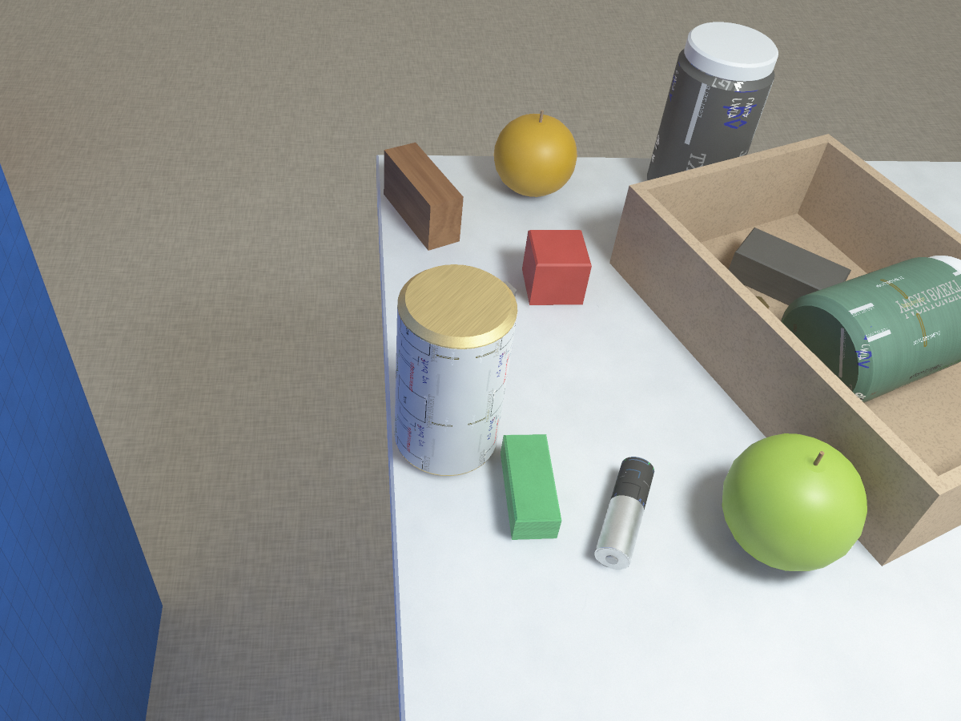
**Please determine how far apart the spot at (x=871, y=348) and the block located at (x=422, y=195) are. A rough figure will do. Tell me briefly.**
About 334 millimeters apart.

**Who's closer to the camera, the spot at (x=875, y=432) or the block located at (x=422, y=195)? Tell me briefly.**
It looks like the spot at (x=875, y=432) is nearer.

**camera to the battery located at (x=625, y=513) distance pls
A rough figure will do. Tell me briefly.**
It's 515 millimeters away.

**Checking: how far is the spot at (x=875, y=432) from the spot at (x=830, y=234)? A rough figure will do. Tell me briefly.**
Around 287 millimeters.

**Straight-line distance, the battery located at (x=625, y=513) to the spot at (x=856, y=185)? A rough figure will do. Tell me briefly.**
Straight line: 366 millimeters.

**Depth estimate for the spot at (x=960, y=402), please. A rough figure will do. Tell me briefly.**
626 millimeters.

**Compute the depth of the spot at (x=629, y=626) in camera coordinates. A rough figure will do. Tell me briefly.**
Maybe 489 millimeters.

